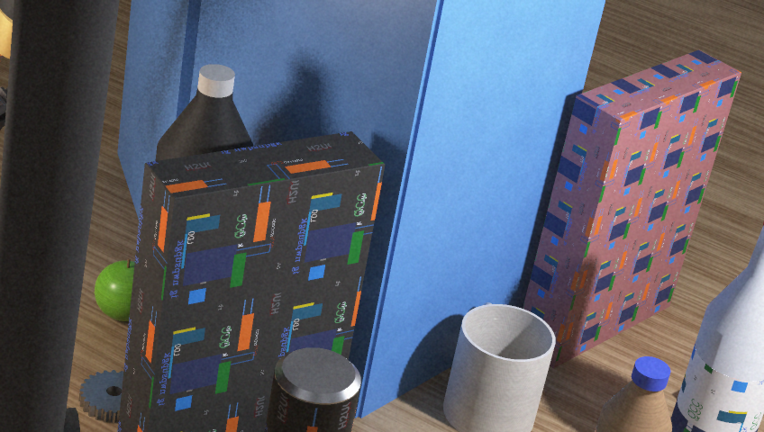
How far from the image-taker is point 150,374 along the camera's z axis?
1415mm

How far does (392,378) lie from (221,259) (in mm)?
286

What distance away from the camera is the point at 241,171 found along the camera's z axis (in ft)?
4.480

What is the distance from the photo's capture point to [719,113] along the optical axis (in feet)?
5.539

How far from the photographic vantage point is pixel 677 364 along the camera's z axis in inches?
68.65

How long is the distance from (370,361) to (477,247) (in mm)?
150

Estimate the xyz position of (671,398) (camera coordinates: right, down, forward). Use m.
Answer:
(0.286, 0.180, 1.693)

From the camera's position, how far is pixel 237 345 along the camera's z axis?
4.718 ft

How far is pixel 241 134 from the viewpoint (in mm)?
1473

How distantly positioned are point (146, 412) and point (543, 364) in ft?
1.203

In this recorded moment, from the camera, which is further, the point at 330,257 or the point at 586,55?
the point at 586,55

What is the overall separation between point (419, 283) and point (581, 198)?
18.3 cm

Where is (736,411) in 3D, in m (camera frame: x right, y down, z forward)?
(0.309, 0.171, 1.495)

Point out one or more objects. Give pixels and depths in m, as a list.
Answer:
- box (627, 199): 1.637 m

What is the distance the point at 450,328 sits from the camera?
5.373 feet

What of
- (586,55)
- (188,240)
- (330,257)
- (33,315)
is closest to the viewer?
(33,315)

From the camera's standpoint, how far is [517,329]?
1.619 meters

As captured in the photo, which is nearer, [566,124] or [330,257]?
[330,257]
